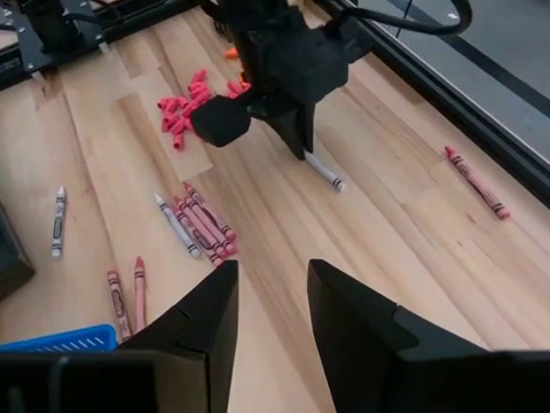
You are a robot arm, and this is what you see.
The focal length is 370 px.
Prompt: Camera-to-point (32, 207) range (centimeters)? No need to be exact.
Response: Roughly 41 cm.

Prompt: does point (444, 79) exceed 97 cm in distance from the camera
Answer yes or no.
Response: No.

Prompt: Estimate how far from the lens point (48, 57) is. Answer in centimeters. No need to be exact.
Response: Roughly 52 cm.

Prompt: How far does the camera sit from point (123, 218) (centimeters)? No need to be exact.
Response: Roughly 39 cm.

